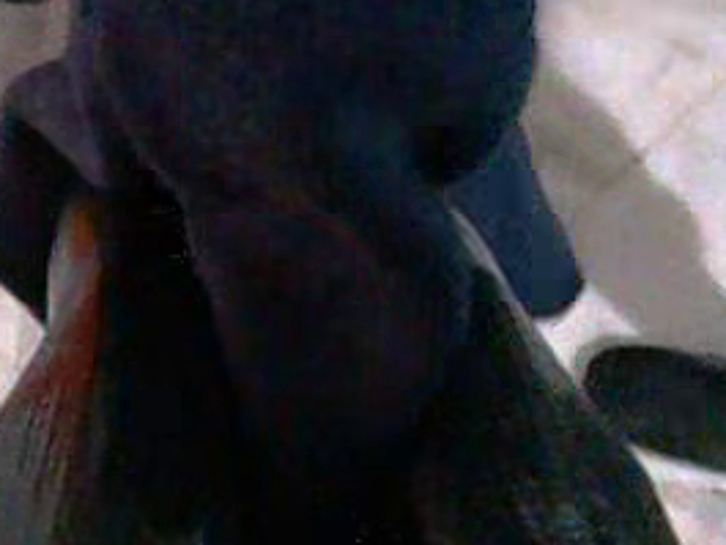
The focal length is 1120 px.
Input: How far is the spot at (721, 469) from me, looking through this camera? Give it in centimetres.
Output: Maybe 70.4 cm.
Input: Measure how far the spot at (305, 409) and the spot at (620, 488) are from each other. Give it in centimetres.
Output: It's about 1.7 cm.
Input: farther from camera: the spot at (645, 362) or the spot at (305, 409)?
Output: Farther: the spot at (645, 362)
Input: Give the depth of the spot at (667, 116) relative to the camera. Give it in centimetres.
Output: Maybe 77.8 cm.
Input: Estimate the real-world distance between the spot at (223, 483) and the spot at (645, 362). Give it in centimetres.
Output: About 68.4 cm apart.
